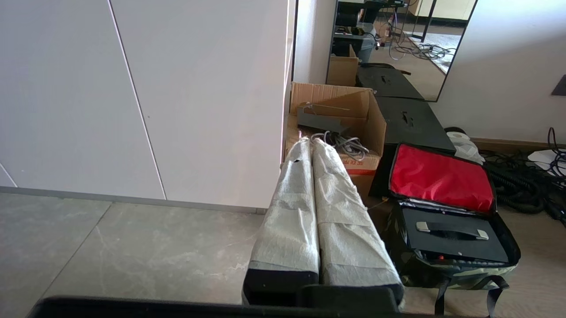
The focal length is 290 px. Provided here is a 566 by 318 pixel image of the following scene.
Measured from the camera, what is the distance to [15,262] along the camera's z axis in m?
0.836

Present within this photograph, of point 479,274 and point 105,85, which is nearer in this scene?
point 105,85

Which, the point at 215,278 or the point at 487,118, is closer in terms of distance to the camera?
the point at 215,278

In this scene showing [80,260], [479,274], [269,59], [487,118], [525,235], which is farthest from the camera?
[487,118]

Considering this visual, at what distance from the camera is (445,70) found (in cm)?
116.9

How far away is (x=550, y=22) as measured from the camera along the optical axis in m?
1.046

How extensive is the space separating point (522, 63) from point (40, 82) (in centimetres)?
162.7

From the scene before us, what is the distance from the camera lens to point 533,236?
99.2 centimetres

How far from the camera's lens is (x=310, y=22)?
112.3cm

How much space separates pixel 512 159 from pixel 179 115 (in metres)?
1.459

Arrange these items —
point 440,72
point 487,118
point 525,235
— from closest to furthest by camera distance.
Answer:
point 525,235 < point 440,72 < point 487,118

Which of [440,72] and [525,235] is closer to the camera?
[525,235]

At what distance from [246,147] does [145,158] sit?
0.980ft

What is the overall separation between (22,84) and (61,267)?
512 millimetres

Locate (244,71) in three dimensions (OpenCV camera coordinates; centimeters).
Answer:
(-8.5, -20.3, 61.9)

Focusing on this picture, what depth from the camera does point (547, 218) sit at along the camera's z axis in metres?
1.067

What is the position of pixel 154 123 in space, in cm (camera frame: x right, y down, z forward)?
(-32.9, -10.6, 72.5)

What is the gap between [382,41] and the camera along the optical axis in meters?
1.123

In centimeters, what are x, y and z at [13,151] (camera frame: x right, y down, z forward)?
(-79.5, -4.0, 83.6)

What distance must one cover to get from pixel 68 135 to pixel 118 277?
16.44 inches

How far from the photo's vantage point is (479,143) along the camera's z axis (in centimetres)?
137.8

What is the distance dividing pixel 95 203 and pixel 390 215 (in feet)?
3.328

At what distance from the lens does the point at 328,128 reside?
0.955m
